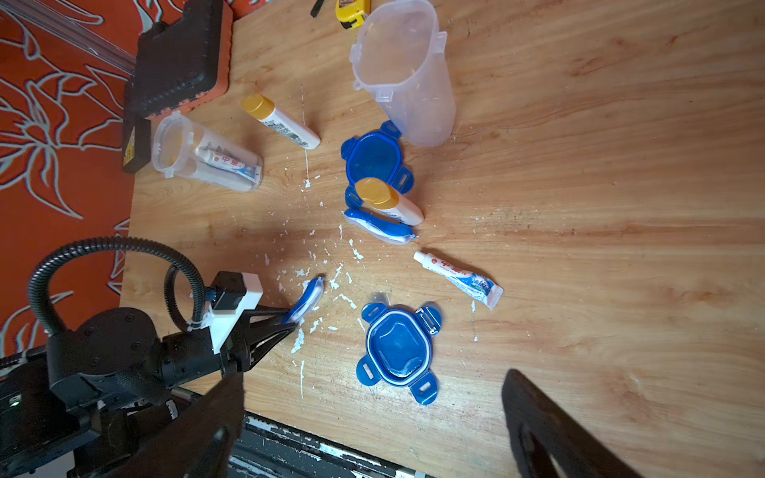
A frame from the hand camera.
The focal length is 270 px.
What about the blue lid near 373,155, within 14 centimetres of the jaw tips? no
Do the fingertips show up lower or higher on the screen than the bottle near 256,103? lower
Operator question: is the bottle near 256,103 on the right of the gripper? no
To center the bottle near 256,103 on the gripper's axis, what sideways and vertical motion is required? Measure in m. 0.150 metres to the left, 0.073 metres up
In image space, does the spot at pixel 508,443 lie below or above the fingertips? below
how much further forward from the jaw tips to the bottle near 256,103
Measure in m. 0.302 metres
